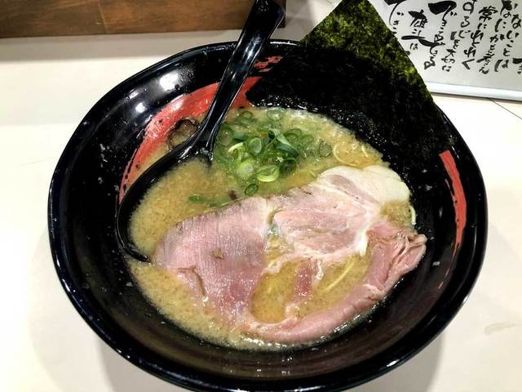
Prompt: Give the true size of the pork slice @ (305, 238) along its longest axis. (in inches) Tell me briefly.
Response: In real life, the pork slice @ (305, 238) is about 4.9 inches long.

Prompt: The ramen soup @ (273, 233) less wide than 4 inches? Yes or no?
Response: No.

Prompt: Compared to 1.9 inches, is the pork slice @ (305, 238) wider? Yes or no?
Response: Yes.

